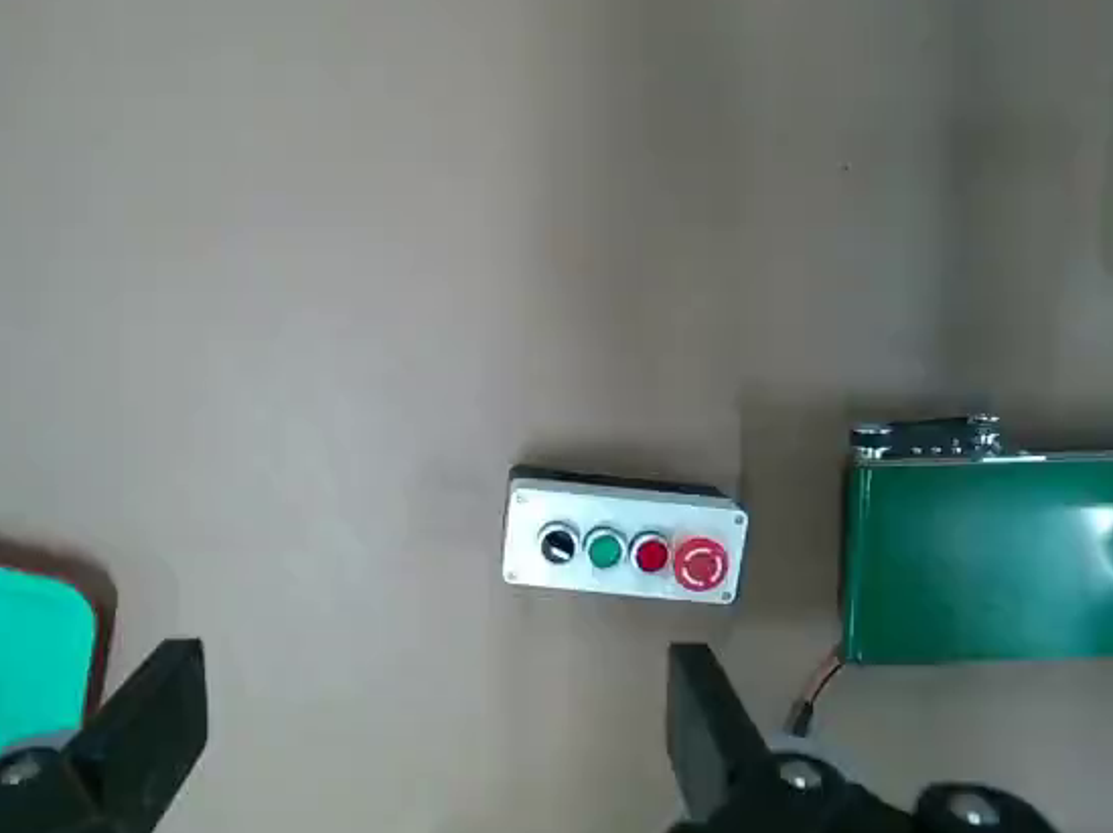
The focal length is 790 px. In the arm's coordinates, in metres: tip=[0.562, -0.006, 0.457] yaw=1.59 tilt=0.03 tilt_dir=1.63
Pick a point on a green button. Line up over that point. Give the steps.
Green button: pixel (605, 546)
Spot straight below the gripper: (466, 391)
Offset right in the image: about 0.097 m
Offset up in the image: about -0.102 m
Image right, in the arm's axes = (cos(yaw), sin(yaw)) = (cos(1.59), sin(1.59)) = (-0.019, 1.000)
Image up, in the arm's axes = (-sin(yaw), cos(yaw)) = (-1.000, -0.019)
Move = offset right * image right + offset up * image up = 0.097 * (-0.019, 1.000) + (-0.102) * (-1.000, -0.019) = (0.100, 0.099) m
Target = tip + move = (0.562, -0.006) + (0.100, 0.099) = (0.662, 0.093) m
Distance to move = sqrt(0.100^2 + 0.099^2) = 0.141 m
Lined up to begin with (within 0.02 m)? 0.141 >= 0.02, so no
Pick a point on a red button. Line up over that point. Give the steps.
Red button: pixel (698, 560)
Spot straight below the gripper: (466, 391)
Offset right in the image: about 0.160 m
Offset up in the image: about -0.110 m
Image right, in the arm's axes = (cos(yaw), sin(yaw)) = (cos(1.59), sin(1.59)) = (-0.019, 1.000)
Image up, in the arm's axes = (-sin(yaw), cos(yaw)) = (-1.000, -0.019)
Move = offset right * image right + offset up * image up = 0.160 * (-0.019, 1.000) + (-0.110) * (-1.000, -0.019) = (0.107, 0.162) m
Target = tip + move = (0.562, -0.006) + (0.107, 0.162) = (0.669, 0.156) m
Distance to move = sqrt(0.107^2 + 0.162^2) = 0.194 m
Lined up to begin with (within 0.02 m)? 0.194 >= 0.02, so no
